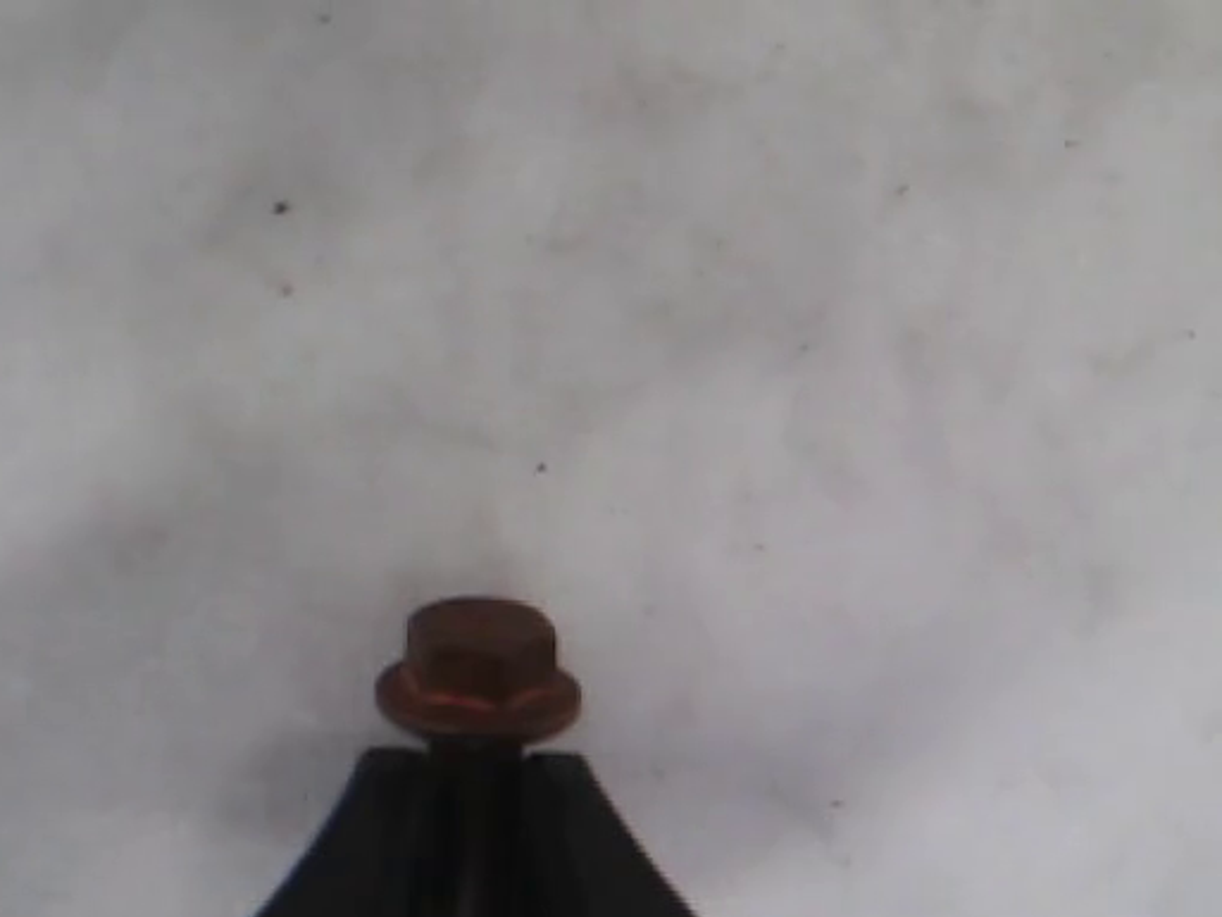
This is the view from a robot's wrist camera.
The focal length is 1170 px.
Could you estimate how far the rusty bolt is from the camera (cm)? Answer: Estimated at 10.7cm.
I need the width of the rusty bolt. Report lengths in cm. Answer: I'd say 1.6cm.
